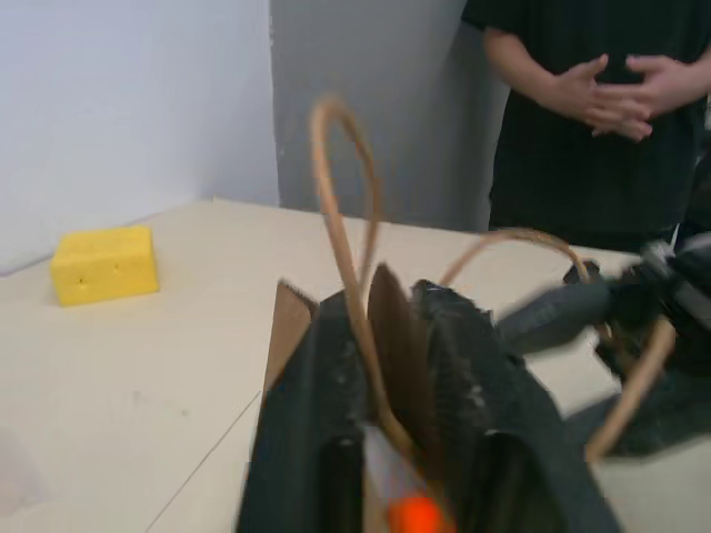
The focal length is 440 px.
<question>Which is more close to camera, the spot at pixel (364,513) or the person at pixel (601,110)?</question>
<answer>The spot at pixel (364,513).</answer>
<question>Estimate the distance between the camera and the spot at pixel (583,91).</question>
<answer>Roughly 72.7 cm.</answer>
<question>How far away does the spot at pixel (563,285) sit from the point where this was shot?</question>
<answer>Roughly 16.2 cm.</answer>
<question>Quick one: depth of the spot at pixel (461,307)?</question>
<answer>Roughly 7.9 cm.</answer>
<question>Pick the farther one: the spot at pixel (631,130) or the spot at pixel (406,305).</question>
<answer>The spot at pixel (631,130).</answer>
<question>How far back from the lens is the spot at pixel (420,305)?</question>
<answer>Roughly 8.0 cm.</answer>
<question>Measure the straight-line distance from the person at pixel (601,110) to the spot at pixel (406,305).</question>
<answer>Roughly 80.0 cm.</answer>
